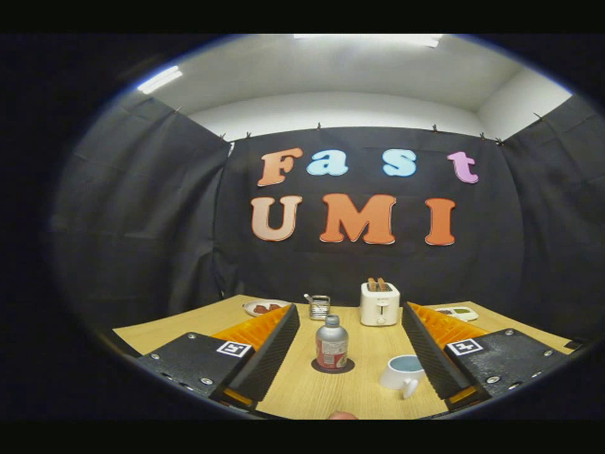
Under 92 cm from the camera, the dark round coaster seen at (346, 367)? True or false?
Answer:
true
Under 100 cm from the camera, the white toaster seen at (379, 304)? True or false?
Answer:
true
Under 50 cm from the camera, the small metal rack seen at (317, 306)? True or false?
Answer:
false
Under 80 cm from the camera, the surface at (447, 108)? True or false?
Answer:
false
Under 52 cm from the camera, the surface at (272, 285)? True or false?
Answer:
false
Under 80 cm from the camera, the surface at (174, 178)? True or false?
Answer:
false
